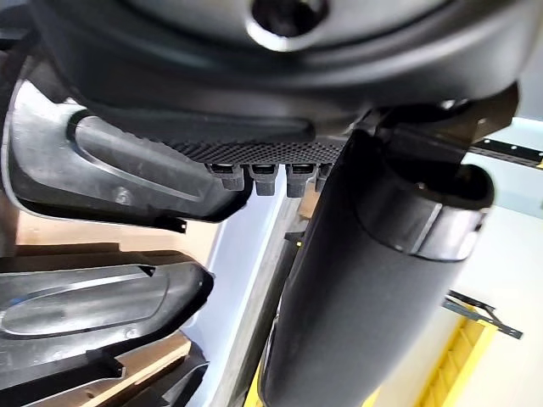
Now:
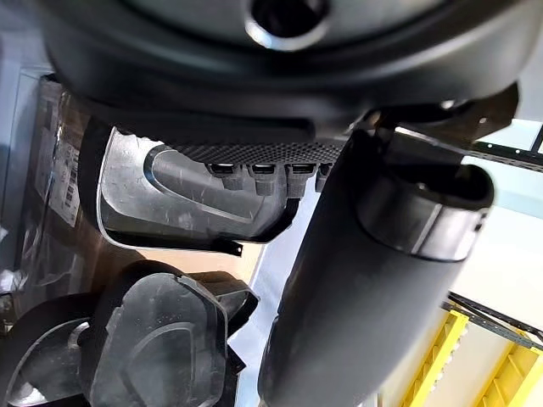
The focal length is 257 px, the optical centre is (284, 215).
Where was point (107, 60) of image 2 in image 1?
on the gripper
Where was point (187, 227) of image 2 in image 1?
[123, 202]
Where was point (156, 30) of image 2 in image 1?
on the gripper
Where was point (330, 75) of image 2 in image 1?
on the gripper
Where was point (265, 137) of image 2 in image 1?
on the gripper
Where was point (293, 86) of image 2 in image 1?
on the gripper
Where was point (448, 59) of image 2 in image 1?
on the gripper
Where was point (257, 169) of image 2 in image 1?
on the gripper
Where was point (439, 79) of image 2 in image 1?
on the gripper
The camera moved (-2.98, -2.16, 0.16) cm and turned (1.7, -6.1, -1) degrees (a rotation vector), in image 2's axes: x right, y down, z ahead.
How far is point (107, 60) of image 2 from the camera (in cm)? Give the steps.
In image 1: it moves with the camera, so can't triangulate
Depth: about 4.5 cm
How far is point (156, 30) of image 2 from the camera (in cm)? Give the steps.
In image 1: it moves with the camera, so can't triangulate
Depth: about 4.1 cm
